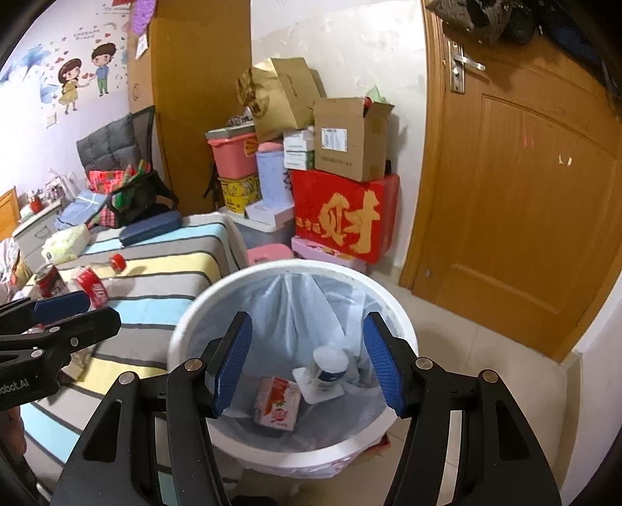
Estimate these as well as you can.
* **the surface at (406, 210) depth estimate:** 83.3 cm
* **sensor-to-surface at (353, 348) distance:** 31.1 cm
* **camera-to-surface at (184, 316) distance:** 23.1 cm
